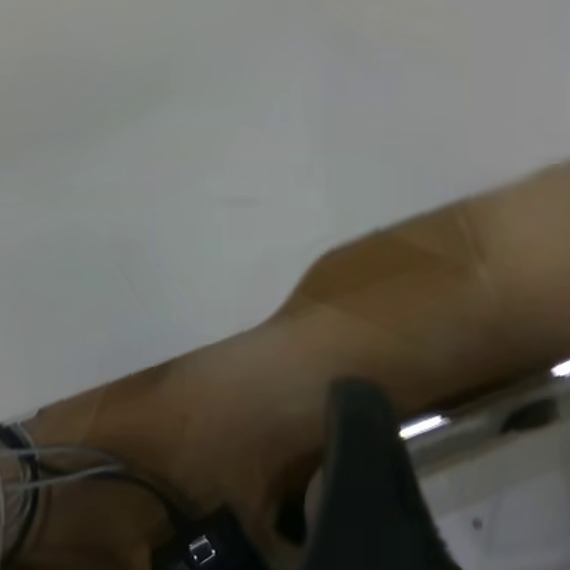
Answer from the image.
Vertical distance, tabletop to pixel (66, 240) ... 0 cm
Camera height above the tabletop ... 44 cm
